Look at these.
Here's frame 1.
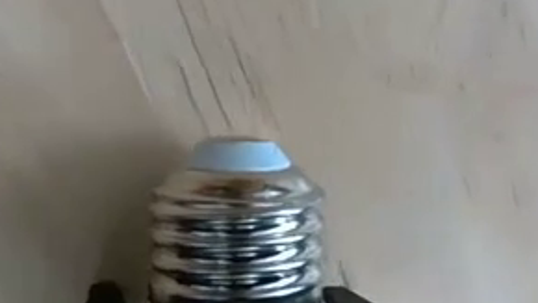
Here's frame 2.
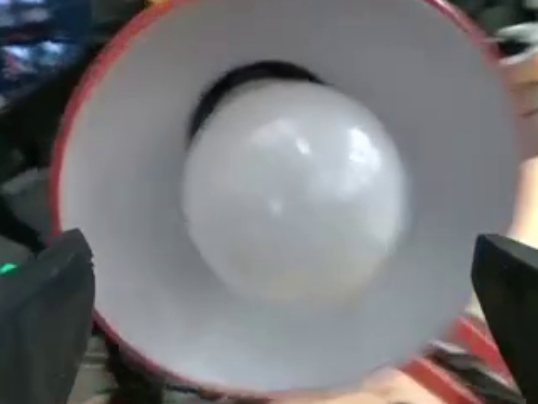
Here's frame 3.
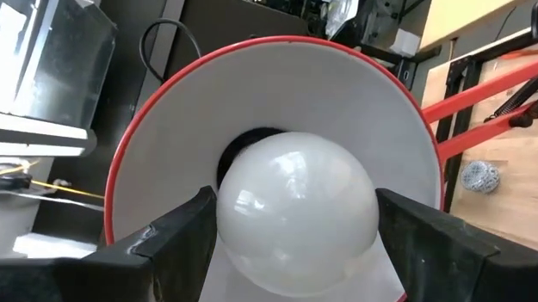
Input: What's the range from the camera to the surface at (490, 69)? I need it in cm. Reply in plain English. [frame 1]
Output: The image puts the surface at (490, 69) at a depth of 10 cm.
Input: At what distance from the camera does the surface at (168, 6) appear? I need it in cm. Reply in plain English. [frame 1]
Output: The surface at (168, 6) lies at roughly 9 cm from the camera.
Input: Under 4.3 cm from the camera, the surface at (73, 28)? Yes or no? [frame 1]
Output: No
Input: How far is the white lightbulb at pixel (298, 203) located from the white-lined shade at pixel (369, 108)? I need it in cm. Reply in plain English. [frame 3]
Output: The vector from the white lightbulb at pixel (298, 203) to the white-lined shade at pixel (369, 108) has a length of 7 cm.
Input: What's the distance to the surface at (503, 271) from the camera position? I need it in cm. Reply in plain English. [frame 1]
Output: Judging by eye, the surface at (503, 271) is 12 cm from the camera.
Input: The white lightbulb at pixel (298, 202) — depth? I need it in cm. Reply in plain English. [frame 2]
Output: The white lightbulb at pixel (298, 202) lies at roughly 15 cm from the camera.
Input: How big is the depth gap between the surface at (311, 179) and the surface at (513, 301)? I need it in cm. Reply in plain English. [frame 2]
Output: Compared with the surface at (513, 301), the surface at (311, 179) is farther from the lens by 5 cm.
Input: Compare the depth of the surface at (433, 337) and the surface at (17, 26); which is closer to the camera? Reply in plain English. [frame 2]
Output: Between the surface at (433, 337) and the surface at (17, 26), the lens is nearest to the surface at (433, 337).
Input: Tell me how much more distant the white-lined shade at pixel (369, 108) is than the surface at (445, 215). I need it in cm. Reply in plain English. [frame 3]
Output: Behind the surface at (445, 215), at a greater camera distance, sits the white-lined shade at pixel (369, 108), by 6 cm.
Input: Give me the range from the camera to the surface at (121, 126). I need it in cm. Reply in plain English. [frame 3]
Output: The surface at (121, 126) has a depth from the camera of 331 cm.
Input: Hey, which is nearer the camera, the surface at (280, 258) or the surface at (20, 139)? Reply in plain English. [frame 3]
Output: Between the surface at (280, 258) and the surface at (20, 139), the lens is nearest to the surface at (280, 258).
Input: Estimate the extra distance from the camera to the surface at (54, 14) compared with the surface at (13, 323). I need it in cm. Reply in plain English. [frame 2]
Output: The surface at (54, 14) sits deeper in the scene than the surface at (13, 323), by 92 cm.
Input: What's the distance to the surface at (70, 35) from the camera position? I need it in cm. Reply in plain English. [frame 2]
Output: The surface at (70, 35) has a depth from the camera of 100 cm.
